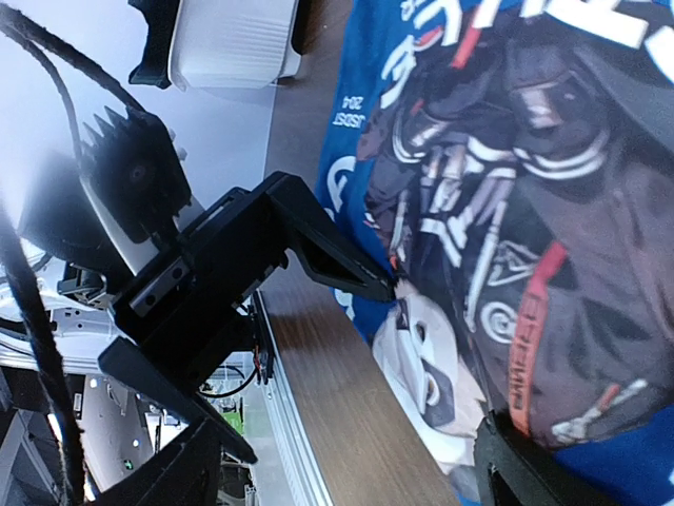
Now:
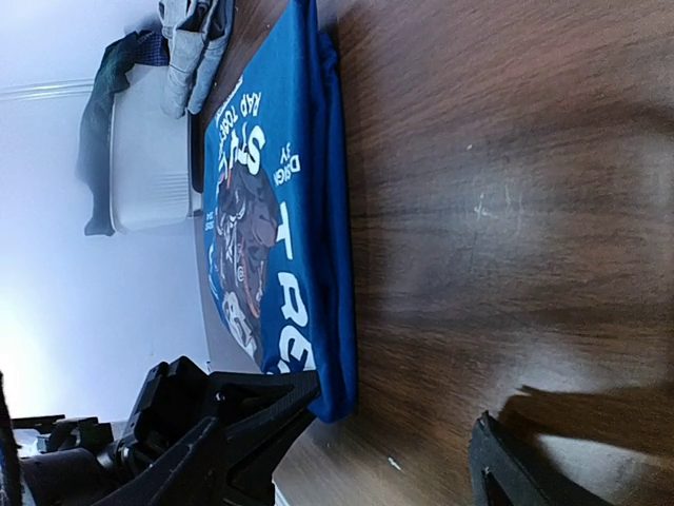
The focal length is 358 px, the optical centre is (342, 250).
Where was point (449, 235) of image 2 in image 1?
out of view
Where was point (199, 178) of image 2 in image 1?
[303, 34]
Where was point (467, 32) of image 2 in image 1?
out of view
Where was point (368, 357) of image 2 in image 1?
moved
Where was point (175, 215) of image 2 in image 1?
[256, 77]
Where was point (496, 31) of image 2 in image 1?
out of view
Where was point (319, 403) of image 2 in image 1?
moved
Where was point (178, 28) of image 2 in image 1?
out of view
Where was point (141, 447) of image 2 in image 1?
moved
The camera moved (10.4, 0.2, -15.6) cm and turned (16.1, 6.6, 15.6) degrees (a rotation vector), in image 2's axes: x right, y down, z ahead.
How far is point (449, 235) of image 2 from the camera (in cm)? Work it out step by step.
Match in image 1: out of view, so can't triangulate
Depth by eye ~ 10.6 cm
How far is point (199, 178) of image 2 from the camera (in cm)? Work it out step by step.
Match in image 1: (303, 34)
Lens distortion: too large to triangulate
Depth by eye ~ 61.9 cm
